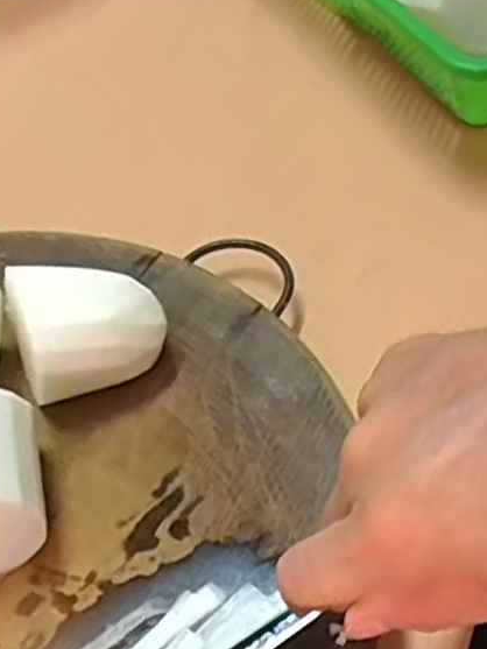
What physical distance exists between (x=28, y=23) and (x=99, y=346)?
15.59 inches

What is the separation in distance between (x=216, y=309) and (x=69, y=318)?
7.3 cm

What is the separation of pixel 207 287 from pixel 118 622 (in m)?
0.161

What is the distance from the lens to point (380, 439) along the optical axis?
8.26 inches

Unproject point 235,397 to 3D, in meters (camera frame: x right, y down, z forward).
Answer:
(-0.003, 0.031, 0.363)

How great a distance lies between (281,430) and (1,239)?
183 mm

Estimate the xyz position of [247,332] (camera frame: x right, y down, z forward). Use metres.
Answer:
(0.002, 0.004, 0.381)

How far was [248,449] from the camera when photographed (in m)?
0.346

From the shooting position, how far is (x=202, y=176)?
1.834ft

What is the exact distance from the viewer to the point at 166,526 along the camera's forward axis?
33.0 centimetres

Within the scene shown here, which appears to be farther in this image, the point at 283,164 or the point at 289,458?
the point at 283,164

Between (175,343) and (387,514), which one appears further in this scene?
(175,343)

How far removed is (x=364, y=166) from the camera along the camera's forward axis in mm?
494

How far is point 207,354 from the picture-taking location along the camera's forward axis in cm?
37.9

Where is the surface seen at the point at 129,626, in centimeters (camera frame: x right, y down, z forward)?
(-4.0, 10.8, 30.4)

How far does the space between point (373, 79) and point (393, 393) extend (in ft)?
1.222

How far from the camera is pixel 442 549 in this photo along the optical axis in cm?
19.3

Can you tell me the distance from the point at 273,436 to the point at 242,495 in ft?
0.096

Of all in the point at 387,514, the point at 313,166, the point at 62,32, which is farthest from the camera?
the point at 62,32

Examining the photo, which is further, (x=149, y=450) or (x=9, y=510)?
(x=149, y=450)

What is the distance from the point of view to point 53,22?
2.150 feet

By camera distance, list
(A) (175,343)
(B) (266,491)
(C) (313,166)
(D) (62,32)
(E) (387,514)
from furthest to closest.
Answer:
1. (D) (62,32)
2. (C) (313,166)
3. (A) (175,343)
4. (B) (266,491)
5. (E) (387,514)

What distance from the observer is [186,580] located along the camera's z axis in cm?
31.3
